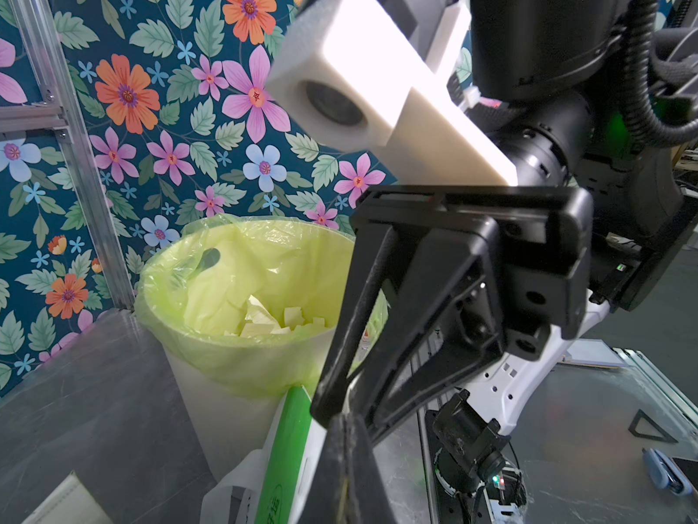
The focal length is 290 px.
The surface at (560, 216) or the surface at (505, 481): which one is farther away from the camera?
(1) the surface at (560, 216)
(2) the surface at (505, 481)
2
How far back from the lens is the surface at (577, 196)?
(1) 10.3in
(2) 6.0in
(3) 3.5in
3
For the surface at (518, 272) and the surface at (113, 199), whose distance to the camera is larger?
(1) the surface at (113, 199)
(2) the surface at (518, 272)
1
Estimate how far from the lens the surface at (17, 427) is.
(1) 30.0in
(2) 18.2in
2
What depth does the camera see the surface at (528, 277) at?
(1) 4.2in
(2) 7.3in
1
